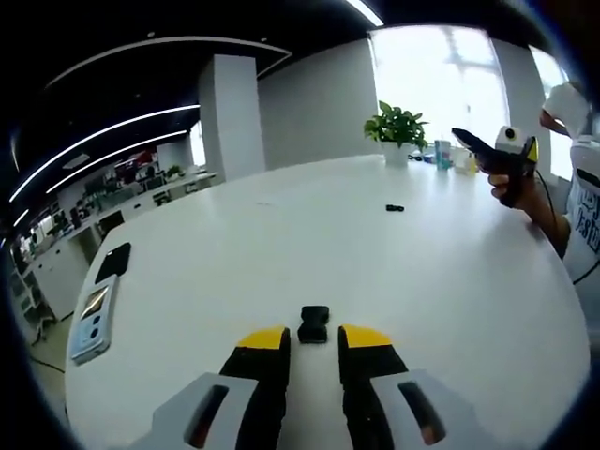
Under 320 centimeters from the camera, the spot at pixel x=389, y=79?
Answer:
yes
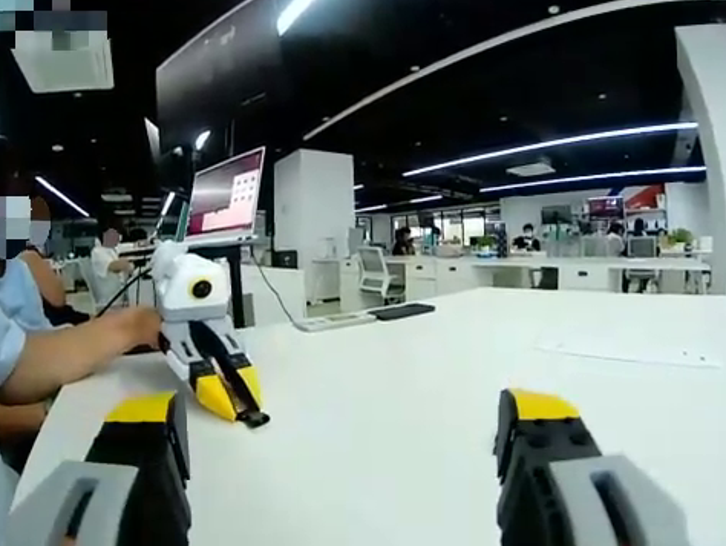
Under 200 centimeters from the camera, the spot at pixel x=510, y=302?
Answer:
yes
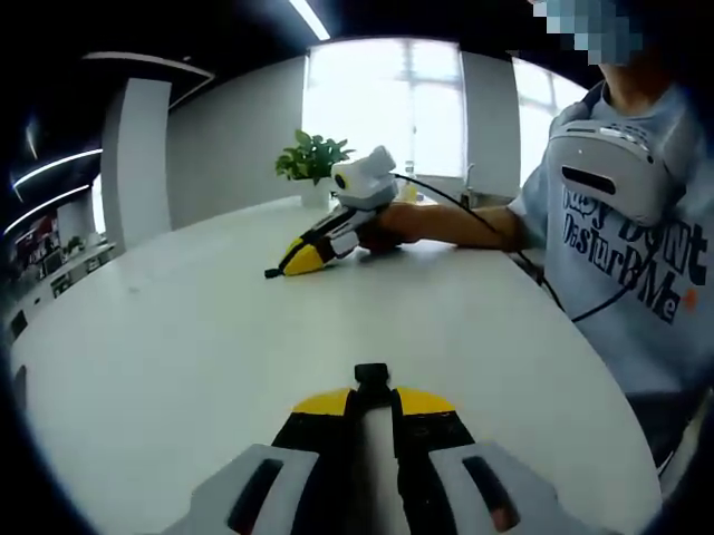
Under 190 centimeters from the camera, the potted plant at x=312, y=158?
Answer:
yes
